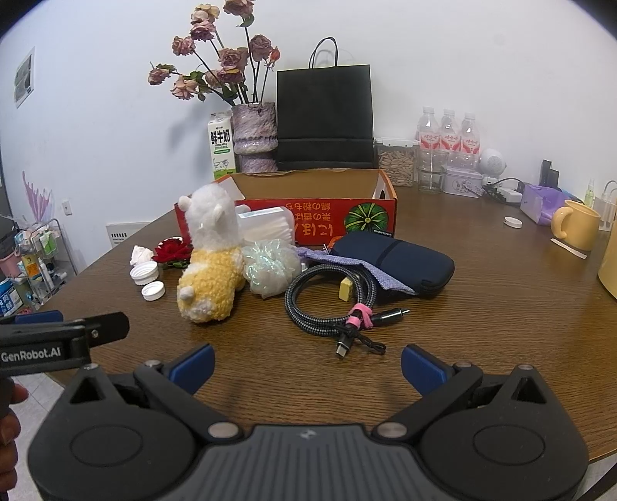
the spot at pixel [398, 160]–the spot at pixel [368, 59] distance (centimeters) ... 33
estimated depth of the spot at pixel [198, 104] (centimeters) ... 80
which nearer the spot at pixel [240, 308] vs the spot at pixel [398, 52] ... spot at pixel [240, 308]
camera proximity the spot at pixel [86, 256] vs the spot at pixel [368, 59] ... spot at pixel [368, 59]
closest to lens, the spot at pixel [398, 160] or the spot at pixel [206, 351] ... spot at pixel [206, 351]
